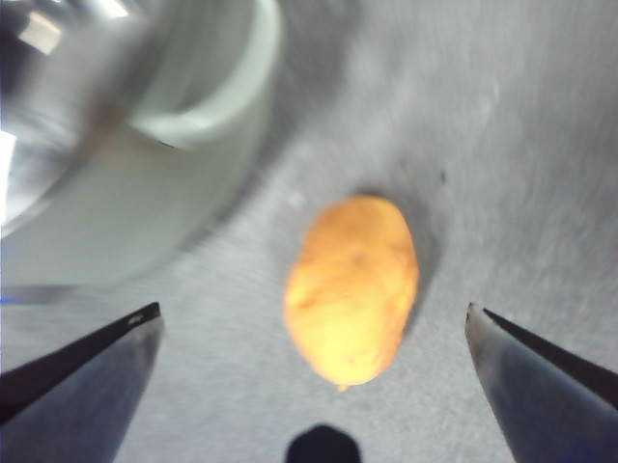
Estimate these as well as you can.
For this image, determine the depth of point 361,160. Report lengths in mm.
262 mm

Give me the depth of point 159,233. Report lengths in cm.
21.8 cm

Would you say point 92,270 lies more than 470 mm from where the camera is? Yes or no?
no

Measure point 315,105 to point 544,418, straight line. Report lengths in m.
0.218 m

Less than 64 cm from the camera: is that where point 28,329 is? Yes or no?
yes

